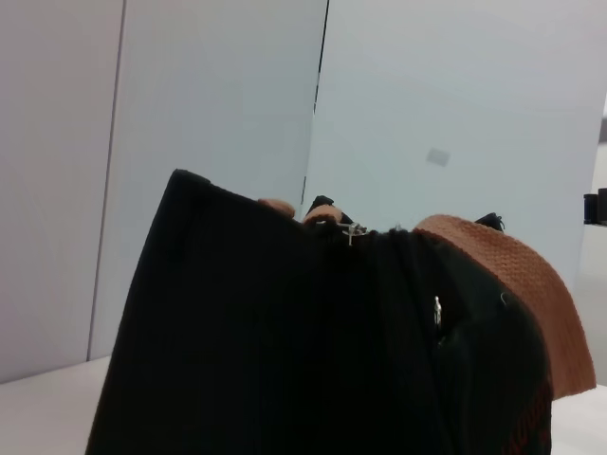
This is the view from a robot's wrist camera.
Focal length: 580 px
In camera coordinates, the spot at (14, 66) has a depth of 18.1 inches.
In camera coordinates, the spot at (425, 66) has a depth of 32.9 inches.
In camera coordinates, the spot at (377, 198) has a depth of 34.5 inches.
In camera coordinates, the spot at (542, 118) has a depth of 30.6 inches.
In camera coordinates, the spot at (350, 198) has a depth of 35.1 inches.
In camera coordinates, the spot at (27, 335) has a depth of 21.1 inches.
